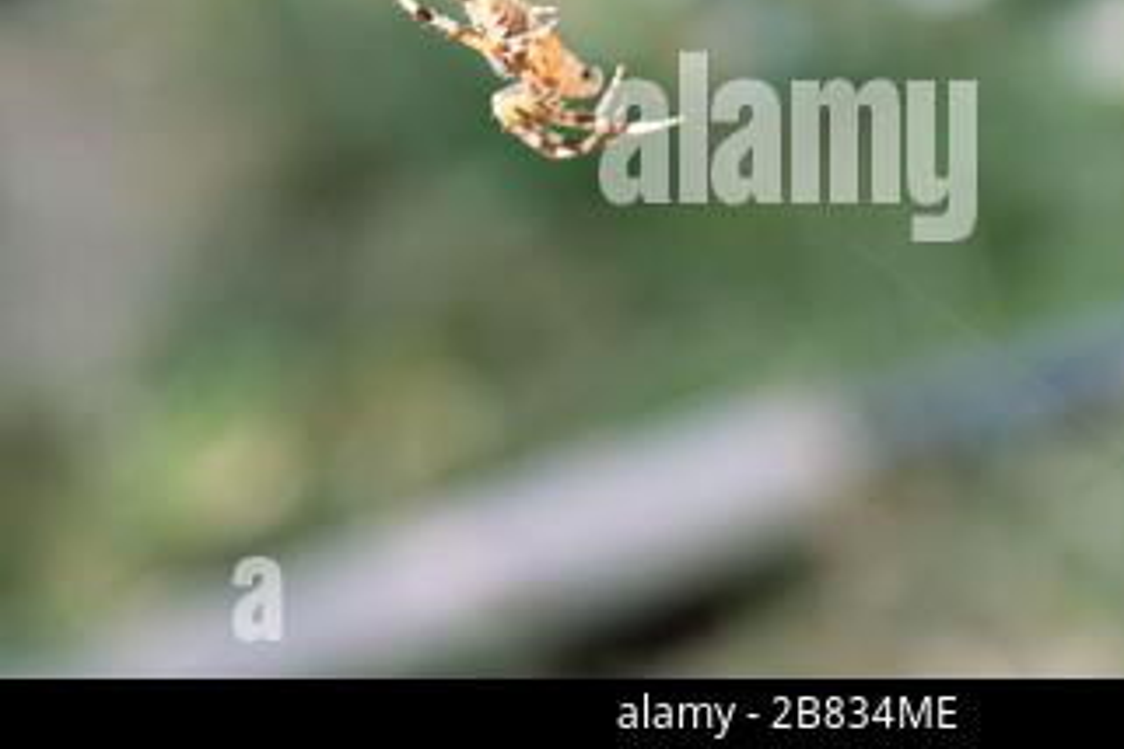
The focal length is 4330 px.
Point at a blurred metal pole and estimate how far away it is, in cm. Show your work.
Pixel: (519, 554)
Opposite edges: (43, 673), (856, 449)
Size in the image = √((856 − 43)² + (673 − 449)²) = 843 px
Actual size ≈ 22.0 cm
Distance = focal length × actual size ÷ size in the image = 4330 × 22.0 ÷ 843 = 113.0 cm
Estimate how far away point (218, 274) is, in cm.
124.9
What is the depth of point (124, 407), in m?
1.214
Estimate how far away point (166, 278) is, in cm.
124.7
